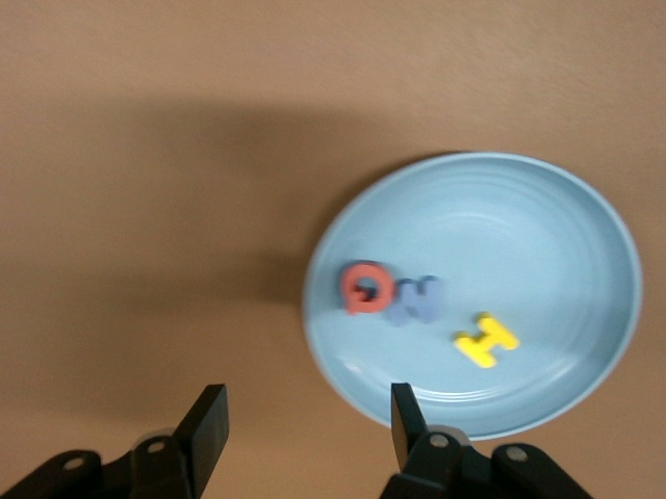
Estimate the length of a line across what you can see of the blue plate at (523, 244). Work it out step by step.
Physical span ≈ 19.4 cm
Edge pixels: (310, 267), (636, 319)
Span in the image = √((636 − 310)² + (319 − 267)²) = 330 px
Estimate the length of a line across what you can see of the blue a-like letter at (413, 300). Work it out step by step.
Physical span ≈ 3.0 cm
Edge pixels: (393, 302), (440, 298)
Span in the image = √((440 − 393)² + (302 − 298)²) = 47 px
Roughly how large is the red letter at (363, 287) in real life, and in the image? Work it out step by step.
Physical span ≈ 3.4 cm
Edge pixels: (341, 290), (393, 285)
Span in the image = √((393 − 341)² + (290 − 285)²) = 52 px
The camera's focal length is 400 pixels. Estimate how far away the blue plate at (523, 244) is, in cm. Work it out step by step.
Depth = focal length × physical span / span in the image = 400 × 19.4 / 330 = 23.5 cm
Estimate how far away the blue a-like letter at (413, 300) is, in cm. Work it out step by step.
Depth = focal length × physical span / span in the image = 400 × 3.0 / 47 = 25.5 cm
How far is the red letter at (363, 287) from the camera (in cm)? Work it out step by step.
Depth = focal length × physical span / span in the image = 400 × 3.4 / 52 = 26.2 cm
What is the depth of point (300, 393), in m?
0.30
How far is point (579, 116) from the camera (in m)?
0.22
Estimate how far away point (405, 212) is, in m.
0.24
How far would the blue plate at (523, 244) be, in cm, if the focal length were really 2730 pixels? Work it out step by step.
Depth = focal length × physical span / span in the image = 2730 × 19.4 / 330 = 160.5 cm
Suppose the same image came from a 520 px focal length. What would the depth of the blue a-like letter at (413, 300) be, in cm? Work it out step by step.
Depth = focal length × physical span / span in the image = 520 × 3.0 / 47 = 33.2 cm
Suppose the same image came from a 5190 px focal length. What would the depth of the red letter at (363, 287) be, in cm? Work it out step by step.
Depth = focal length × physical span / span in the image = 5190 × 3.4 / 52 = 339.3 cm
